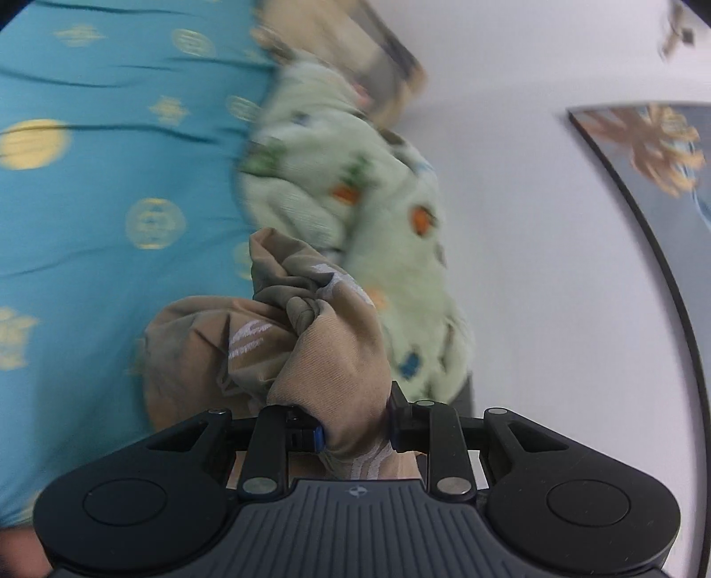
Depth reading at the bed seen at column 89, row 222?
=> Approximately 25.2 centimetres
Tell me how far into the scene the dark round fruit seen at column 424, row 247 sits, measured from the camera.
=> I don't see any dark round fruit in this image.
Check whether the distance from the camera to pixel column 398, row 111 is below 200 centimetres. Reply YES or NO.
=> YES
